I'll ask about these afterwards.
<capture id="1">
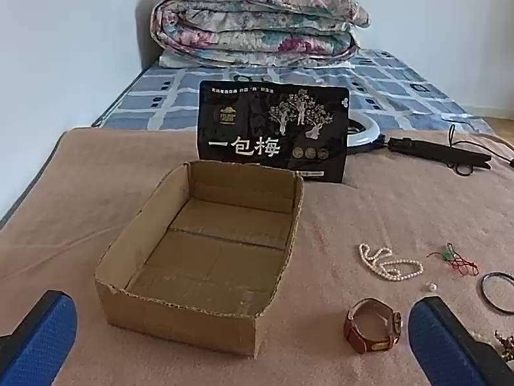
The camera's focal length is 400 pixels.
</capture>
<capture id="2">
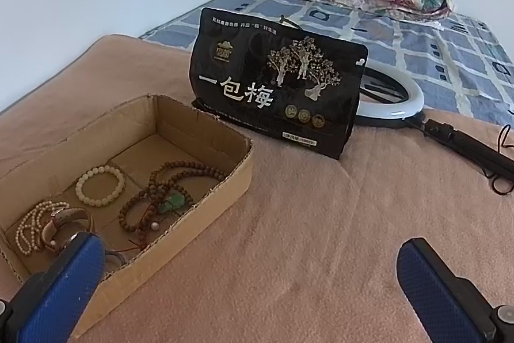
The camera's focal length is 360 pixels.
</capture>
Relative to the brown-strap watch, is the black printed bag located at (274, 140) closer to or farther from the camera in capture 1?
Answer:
Farther.
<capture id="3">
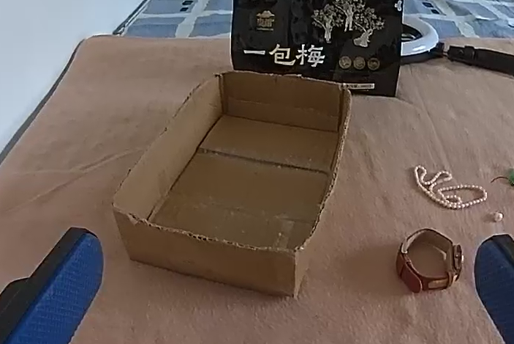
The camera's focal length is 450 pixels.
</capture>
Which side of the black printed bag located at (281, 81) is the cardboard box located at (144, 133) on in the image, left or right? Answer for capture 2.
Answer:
Left.
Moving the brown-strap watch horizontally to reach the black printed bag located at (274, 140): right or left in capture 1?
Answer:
Left.
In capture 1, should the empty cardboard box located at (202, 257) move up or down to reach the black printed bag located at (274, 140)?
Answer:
Up.
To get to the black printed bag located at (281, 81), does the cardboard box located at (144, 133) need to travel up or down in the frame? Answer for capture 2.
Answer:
Up.
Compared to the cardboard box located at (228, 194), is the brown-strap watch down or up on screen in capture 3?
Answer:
Down.
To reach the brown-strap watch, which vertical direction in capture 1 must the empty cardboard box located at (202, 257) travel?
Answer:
Down.
